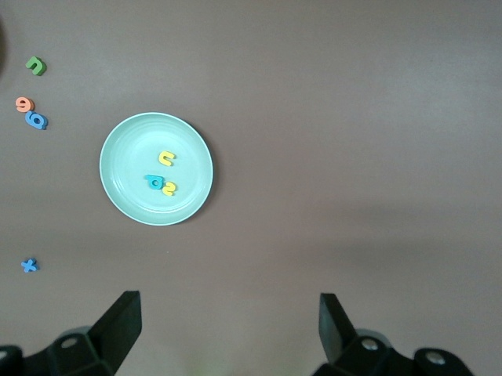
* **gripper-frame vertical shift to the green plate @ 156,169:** Up 0.050 meters.
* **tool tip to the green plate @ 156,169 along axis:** 0.392 meters.
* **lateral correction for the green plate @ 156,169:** Left.
